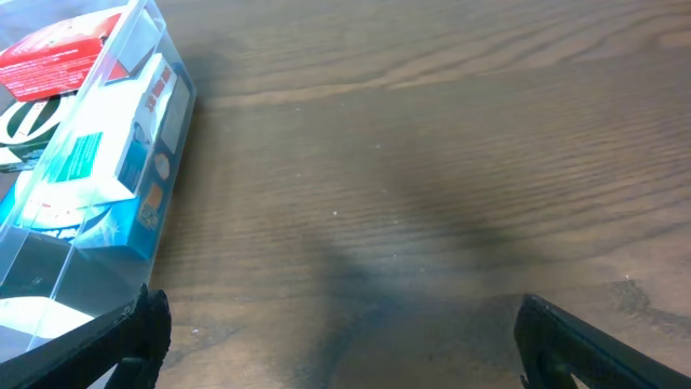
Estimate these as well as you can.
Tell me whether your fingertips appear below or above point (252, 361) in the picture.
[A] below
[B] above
B
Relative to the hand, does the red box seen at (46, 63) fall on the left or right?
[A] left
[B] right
A
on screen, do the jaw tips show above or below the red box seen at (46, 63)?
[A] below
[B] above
A
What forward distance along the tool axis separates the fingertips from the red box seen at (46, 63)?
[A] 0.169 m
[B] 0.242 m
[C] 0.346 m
A
